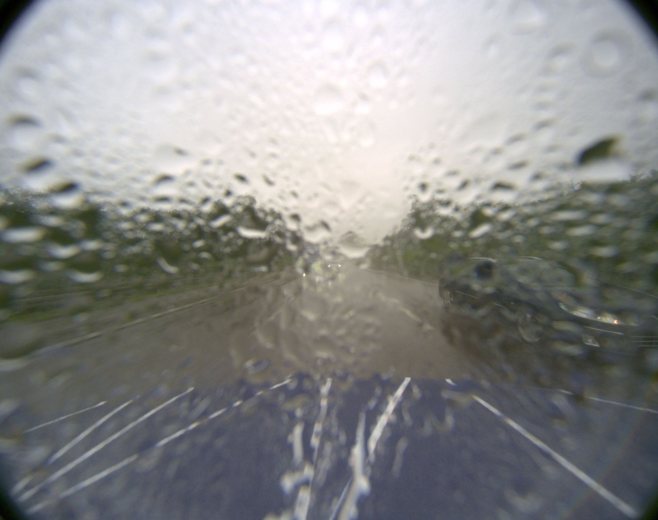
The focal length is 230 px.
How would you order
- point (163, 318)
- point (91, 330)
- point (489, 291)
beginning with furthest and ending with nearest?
point (163, 318), point (91, 330), point (489, 291)

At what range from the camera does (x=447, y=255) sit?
14621 millimetres

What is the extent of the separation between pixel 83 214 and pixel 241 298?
62787 millimetres

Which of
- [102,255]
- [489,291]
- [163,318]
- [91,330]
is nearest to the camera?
[489,291]

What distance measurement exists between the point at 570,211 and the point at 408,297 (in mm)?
33702

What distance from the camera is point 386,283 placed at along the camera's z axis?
14.4 m

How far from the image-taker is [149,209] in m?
71.0

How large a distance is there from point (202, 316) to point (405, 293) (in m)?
8.12

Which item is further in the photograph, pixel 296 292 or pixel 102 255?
pixel 102 255

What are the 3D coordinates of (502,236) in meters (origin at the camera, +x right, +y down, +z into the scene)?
(29.92, -4.58, 40.24)

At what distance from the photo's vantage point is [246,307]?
8776 mm

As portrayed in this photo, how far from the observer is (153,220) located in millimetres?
61316

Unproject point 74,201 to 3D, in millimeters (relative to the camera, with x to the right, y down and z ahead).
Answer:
(-61055, -14575, 55214)

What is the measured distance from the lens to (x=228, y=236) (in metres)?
57.7

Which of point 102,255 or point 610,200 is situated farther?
point 102,255

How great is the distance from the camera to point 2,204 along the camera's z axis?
142 ft

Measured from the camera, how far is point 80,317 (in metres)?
8.05

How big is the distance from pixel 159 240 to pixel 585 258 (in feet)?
255

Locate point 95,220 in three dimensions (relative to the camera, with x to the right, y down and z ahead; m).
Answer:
(-51.75, -9.22, 50.99)

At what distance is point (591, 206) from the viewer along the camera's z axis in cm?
2657

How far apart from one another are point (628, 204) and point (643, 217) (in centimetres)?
187

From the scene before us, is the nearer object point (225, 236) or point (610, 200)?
point (610, 200)

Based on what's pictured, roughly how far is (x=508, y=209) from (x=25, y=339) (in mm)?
56349
